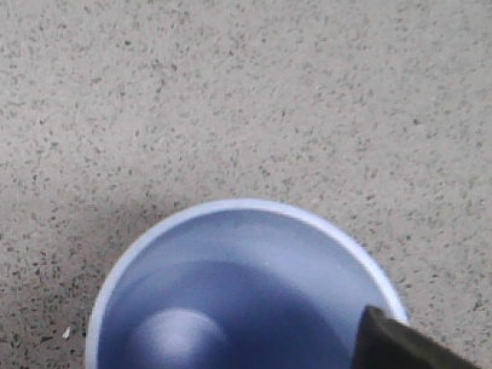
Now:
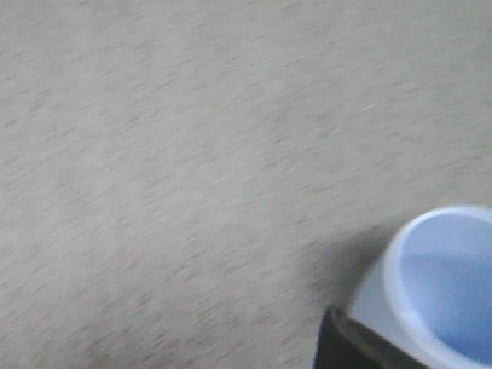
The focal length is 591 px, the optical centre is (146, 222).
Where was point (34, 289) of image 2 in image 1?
[229, 91]
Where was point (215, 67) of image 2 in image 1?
out of view
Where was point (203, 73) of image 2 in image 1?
out of view
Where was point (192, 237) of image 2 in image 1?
[441, 90]
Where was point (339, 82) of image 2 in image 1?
out of view
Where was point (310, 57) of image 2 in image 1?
out of view
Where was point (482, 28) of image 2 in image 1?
out of view
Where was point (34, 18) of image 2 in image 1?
out of view
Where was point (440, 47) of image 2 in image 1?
out of view
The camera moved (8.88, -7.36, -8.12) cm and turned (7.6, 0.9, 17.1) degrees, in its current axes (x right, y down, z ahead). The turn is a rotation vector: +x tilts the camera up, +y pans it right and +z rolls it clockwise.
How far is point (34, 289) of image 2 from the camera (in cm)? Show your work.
In image 1: (229, 91)
Lens distortion: small
With the camera's turn undone = (229, 91) rotated by (-7.6, -0.9, -17.1) degrees = (188, 154)
Parallax in x = 188 - 34 = 154 px
Pixels from centre = 188 - 146 = 42 px
Depth = (focal length * move right - pixels from centre * move ahead) / parallax = (591 * 8.88 - 42 * (-8.12)) / 154 = (5248.08 - (-341.04)) / 154 = 5589.12 / 154 = 36.3 cm
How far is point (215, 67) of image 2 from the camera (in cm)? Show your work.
In image 1: out of view, so can't triangulate
Depth by eye: about 43.9 cm
